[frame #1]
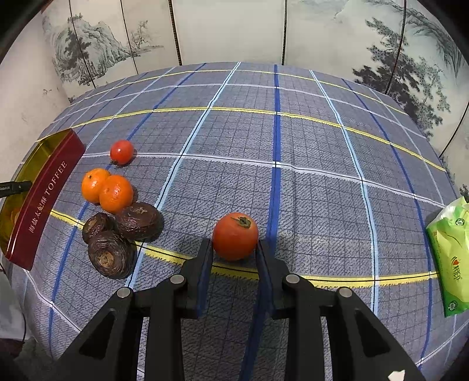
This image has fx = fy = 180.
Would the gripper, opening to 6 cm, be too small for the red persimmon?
No.
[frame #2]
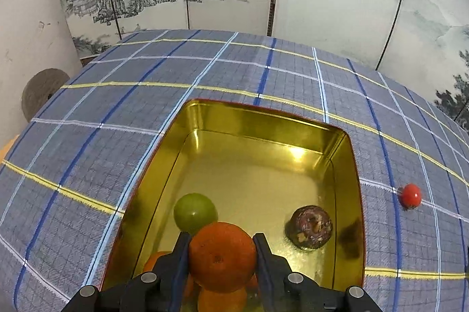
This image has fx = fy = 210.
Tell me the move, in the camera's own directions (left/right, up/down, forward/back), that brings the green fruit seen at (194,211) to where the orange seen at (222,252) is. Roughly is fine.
2 cm to the right; 1 cm down; 6 cm back.
